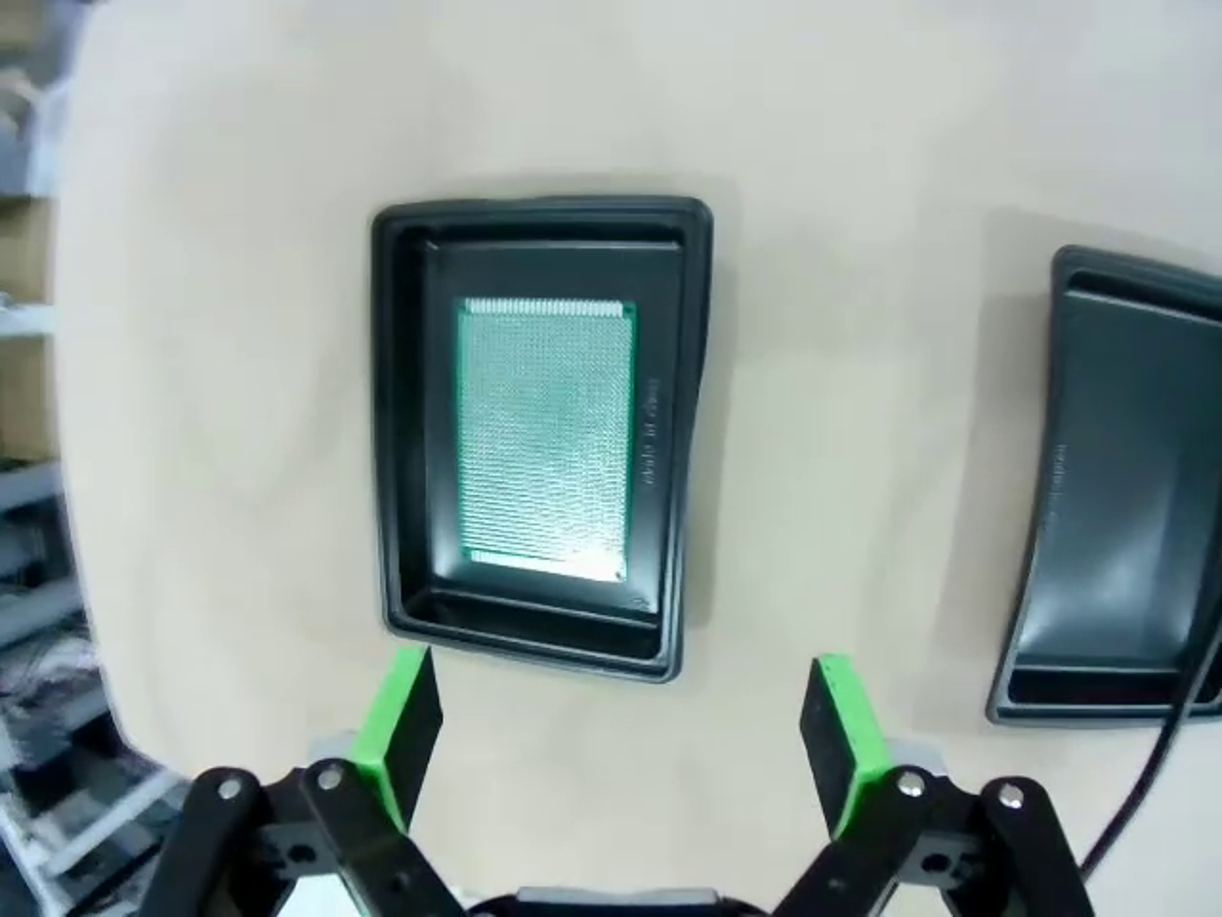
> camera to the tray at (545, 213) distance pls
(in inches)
9.7 in.
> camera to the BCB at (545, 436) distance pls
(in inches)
11.5 in.
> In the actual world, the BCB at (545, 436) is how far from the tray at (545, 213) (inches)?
3.7 in.
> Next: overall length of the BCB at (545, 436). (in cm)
12.0 cm.
